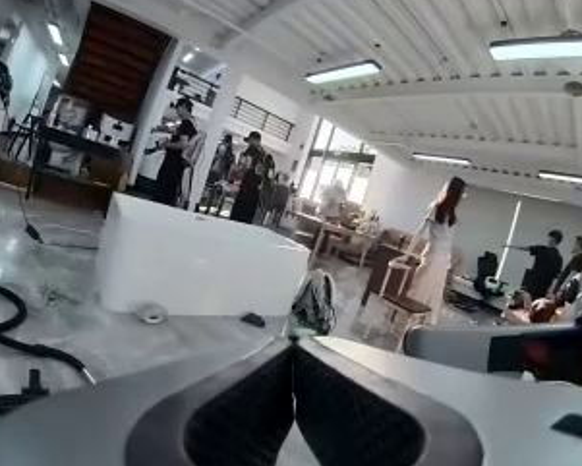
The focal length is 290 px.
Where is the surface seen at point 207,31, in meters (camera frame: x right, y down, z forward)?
(-1.212, -2.879, 3.553)

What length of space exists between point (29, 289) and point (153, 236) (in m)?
0.793

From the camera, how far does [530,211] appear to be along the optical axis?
185.26 inches

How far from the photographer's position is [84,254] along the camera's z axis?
81.86 inches

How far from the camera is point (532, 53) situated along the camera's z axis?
1.592 m

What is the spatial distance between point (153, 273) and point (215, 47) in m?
3.611

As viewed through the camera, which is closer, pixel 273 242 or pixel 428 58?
pixel 273 242

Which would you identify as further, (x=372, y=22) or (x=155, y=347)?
(x=372, y=22)

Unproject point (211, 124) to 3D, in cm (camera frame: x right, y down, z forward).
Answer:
(-118.8, -159.9, 408.6)

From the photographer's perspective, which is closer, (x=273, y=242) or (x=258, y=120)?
(x=273, y=242)

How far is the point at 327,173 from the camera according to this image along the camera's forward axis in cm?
526.6

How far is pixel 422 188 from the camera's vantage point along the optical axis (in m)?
5.058

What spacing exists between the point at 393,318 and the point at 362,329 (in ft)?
2.212

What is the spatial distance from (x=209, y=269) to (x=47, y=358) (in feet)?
3.455

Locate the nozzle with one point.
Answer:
[16,401]

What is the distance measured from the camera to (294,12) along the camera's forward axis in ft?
7.976

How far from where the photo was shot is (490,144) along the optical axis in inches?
164.05

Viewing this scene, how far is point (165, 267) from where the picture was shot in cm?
167.3
